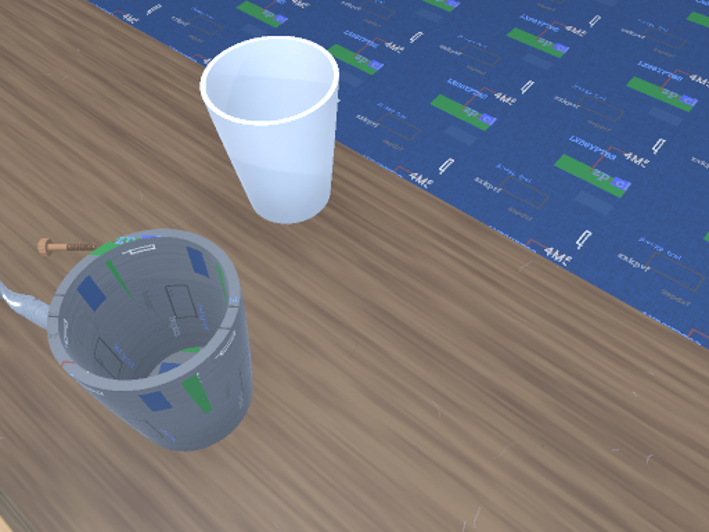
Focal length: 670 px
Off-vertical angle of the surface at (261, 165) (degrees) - 7°
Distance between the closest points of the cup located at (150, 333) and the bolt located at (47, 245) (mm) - 78mm
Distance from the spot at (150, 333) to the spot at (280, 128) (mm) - 112mm
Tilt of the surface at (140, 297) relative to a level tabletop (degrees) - 84°
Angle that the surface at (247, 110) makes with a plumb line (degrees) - 7°
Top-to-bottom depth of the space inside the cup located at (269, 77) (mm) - 80mm
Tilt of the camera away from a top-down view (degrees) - 36°
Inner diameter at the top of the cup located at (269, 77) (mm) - 62mm
